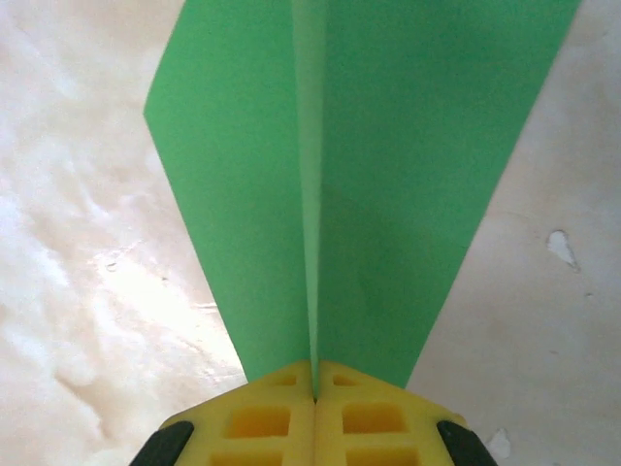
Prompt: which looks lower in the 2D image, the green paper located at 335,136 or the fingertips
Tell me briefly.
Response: In the 2D image, the fingertips appear lower than the green paper located at 335,136.

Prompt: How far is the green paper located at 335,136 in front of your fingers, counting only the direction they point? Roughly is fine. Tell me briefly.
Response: Looks like 4 centimetres.

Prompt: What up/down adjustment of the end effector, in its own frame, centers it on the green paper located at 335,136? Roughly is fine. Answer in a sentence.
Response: That's 5 centimetres up, gripper frame.

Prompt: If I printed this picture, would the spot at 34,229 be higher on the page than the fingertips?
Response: Yes.

